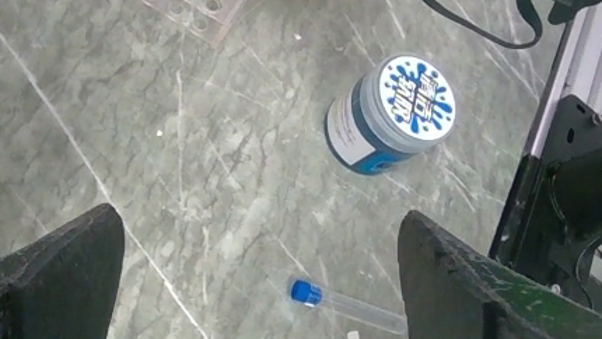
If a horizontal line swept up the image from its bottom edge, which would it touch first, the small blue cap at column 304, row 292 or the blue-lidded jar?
the small blue cap

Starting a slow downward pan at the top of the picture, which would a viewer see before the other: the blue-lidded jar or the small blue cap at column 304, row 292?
the blue-lidded jar

